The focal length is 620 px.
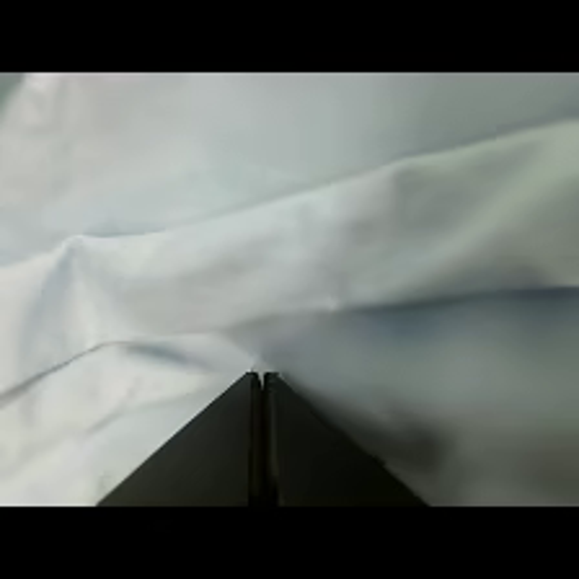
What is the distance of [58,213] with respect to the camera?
0.623 feet

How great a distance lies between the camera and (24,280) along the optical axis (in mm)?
189

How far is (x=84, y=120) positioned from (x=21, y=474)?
4.39 inches

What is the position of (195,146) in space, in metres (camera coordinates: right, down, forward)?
(-0.025, -0.051, 0.206)

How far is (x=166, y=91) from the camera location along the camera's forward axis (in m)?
0.202

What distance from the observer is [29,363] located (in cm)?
19.6

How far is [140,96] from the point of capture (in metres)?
0.199

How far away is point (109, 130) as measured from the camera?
0.641 feet

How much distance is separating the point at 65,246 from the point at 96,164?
0.091 ft

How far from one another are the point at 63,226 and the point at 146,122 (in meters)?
0.043

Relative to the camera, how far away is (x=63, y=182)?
19.1 cm

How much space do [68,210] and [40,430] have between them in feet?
0.230

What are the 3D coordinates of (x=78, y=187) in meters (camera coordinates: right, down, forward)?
(-0.059, -0.035, 0.193)

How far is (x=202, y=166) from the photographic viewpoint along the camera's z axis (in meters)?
0.205

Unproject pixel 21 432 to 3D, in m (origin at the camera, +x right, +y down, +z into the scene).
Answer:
(-0.078, 0.042, 0.195)

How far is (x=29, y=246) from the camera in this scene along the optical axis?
18.7 centimetres
